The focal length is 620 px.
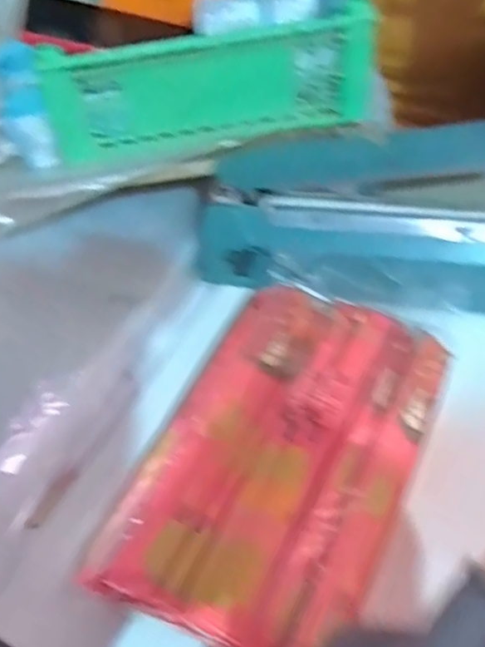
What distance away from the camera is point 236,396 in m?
0.48

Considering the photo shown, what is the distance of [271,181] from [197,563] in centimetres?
30.7

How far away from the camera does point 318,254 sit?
52.2 cm

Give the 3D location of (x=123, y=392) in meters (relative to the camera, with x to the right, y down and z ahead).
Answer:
(-0.101, 0.058, 0.523)

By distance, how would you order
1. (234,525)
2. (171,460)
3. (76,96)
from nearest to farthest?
(234,525) → (171,460) → (76,96)

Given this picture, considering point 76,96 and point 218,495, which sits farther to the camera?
point 76,96

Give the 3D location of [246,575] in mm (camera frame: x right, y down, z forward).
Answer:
(2, 155, 387)

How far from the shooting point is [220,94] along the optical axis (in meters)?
0.55

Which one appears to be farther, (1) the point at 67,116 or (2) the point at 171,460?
(1) the point at 67,116

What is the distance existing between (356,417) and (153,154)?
11.99 inches

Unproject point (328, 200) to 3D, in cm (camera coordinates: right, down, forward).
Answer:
(7.2, -10.3, 51.9)

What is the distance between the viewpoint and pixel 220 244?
0.56 meters

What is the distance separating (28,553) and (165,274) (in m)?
0.26

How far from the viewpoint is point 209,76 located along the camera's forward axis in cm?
53.4

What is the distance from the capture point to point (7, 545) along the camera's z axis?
0.45 meters

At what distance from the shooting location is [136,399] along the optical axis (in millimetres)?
520

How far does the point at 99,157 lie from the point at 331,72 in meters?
0.22

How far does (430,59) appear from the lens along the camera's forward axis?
828 mm

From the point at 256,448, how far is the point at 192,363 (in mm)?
122

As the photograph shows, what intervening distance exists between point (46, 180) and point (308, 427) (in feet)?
1.07

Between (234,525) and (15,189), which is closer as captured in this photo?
(234,525)

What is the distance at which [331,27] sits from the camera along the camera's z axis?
0.50m

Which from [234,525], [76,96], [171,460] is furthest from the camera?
[76,96]
